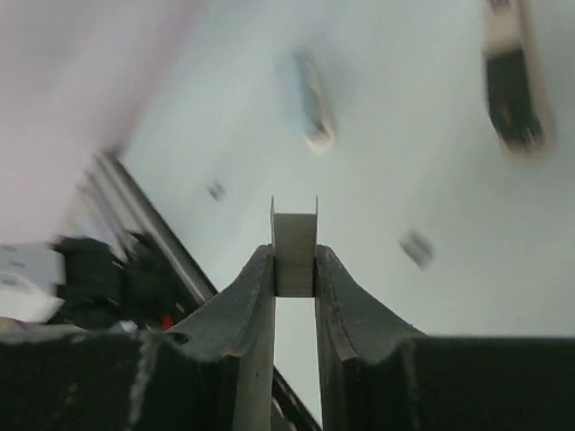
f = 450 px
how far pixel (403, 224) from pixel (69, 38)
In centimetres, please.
51.4

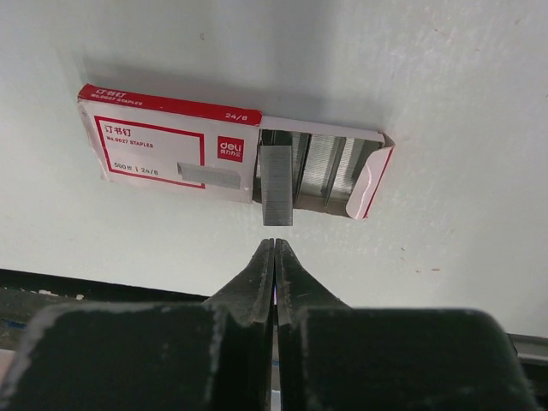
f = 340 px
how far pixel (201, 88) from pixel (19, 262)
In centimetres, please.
19.5

